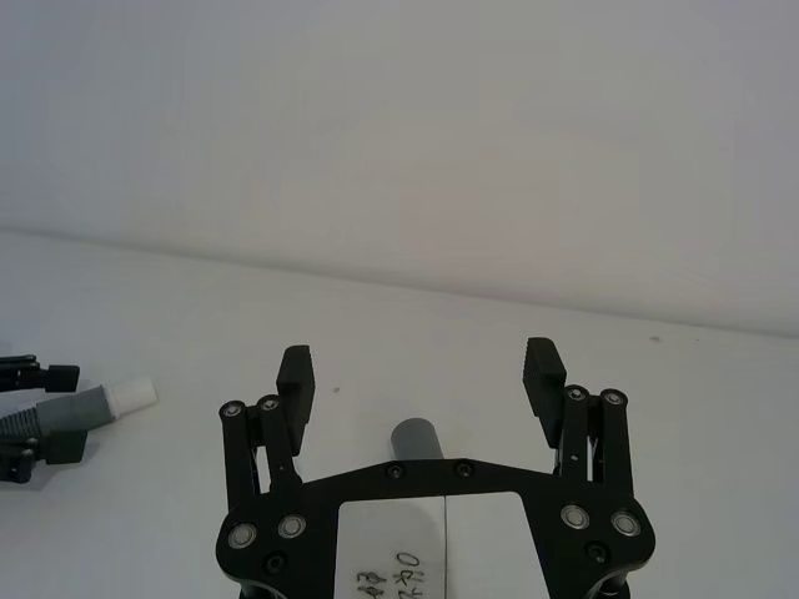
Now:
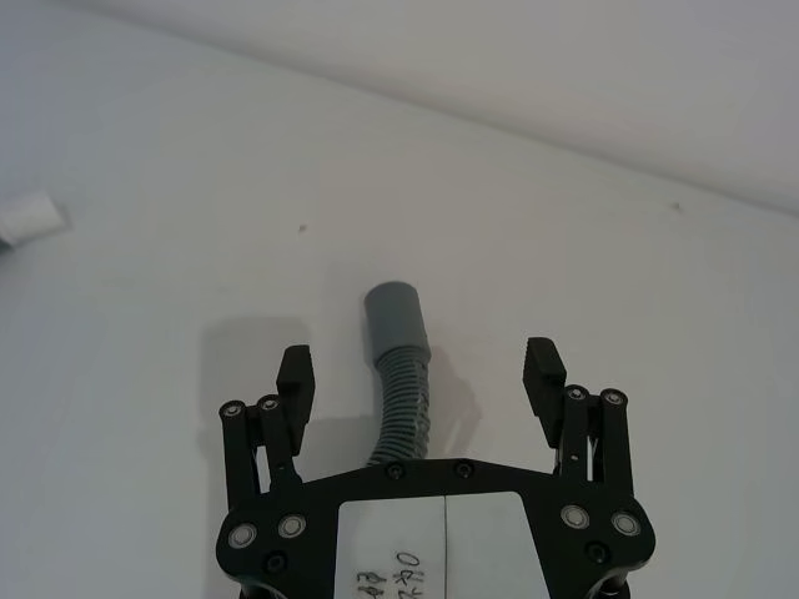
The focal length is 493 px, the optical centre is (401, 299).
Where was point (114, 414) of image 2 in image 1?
[191, 540]
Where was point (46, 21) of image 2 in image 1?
[149, 264]
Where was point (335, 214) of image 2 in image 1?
[362, 375]
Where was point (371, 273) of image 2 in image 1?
[393, 417]
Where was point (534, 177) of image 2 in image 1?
[520, 334]
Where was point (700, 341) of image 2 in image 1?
[678, 445]
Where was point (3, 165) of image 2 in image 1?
[114, 362]
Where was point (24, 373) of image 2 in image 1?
[123, 512]
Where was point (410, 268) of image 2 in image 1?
[425, 411]
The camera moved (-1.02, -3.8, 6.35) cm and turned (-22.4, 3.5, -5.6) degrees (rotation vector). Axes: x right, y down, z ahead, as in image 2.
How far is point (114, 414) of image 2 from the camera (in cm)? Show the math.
In image 1: (191, 540)
Lens distortion: small
Corrected for the turn = (191, 540) rotated by (22.4, -3.5, 5.6) degrees = (164, 313)
Disparity in y = 313 − 414 = -101 px
Pixels from centre = 313 − 299 = 14 px
Depth = (focal length × move down − pixels from centre × move ahead) ÷ disparity = (493 × (-3.8) − 14 × 6.35) ÷ (-101) = (-1873.4 − 88.9) ÷ (-101) = -1962.3 ÷ (-101) = 19.4 cm
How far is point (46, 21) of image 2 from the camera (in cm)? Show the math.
In image 1: (149, 264)
Lens distortion: small
Corrected for the turn = (149, 264) rotated by (22.4, -3.5, 5.6) degrees = (90, 16)
Disparity in x = 90 − 46 = 44 px
Pixels from centre = 90 − 401 = -311 px
Depth = (focal length × move right − pixels from centre × move ahead) ÷ disparity = (493 × (-1.02) − (-311) × 6.35) ÷ 44 = (-502.86 − (-1974.85)) ÷ 44 = 1471.99 ÷ 44 = 33.5 cm
